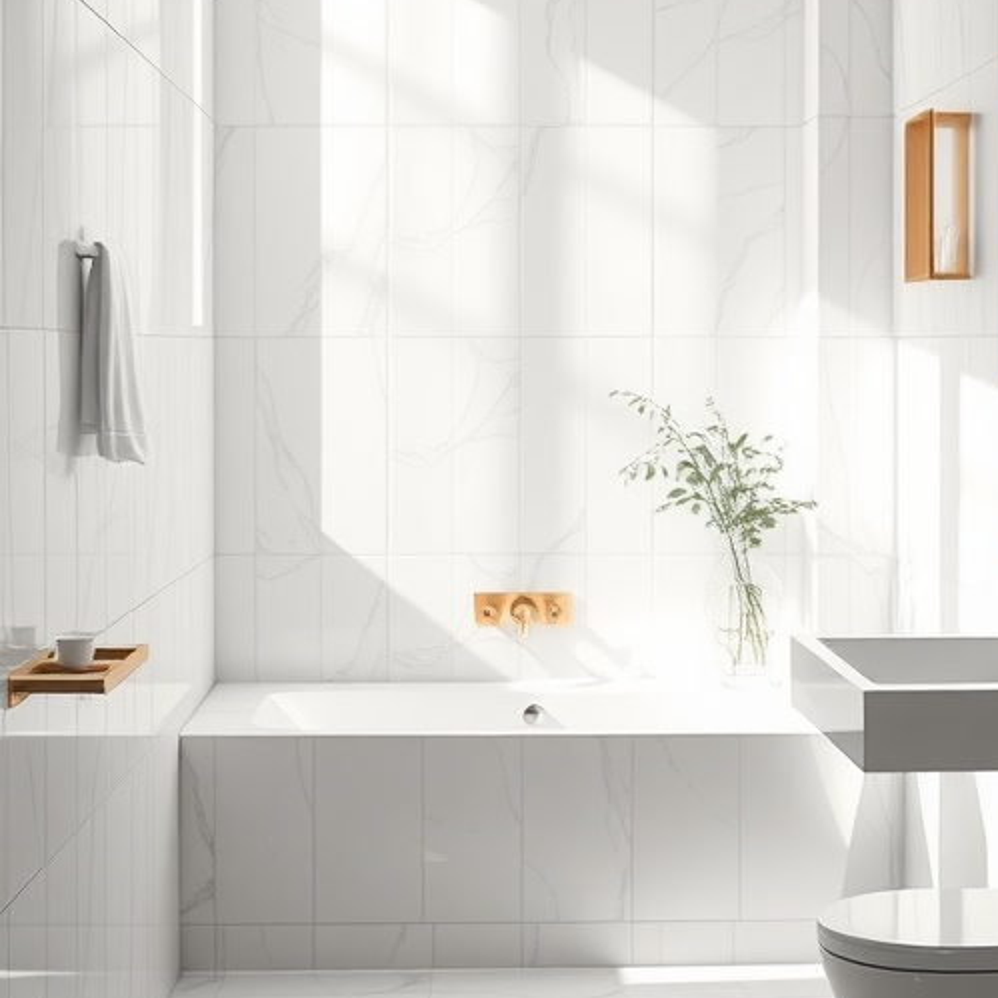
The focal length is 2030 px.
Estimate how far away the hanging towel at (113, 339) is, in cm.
340.4
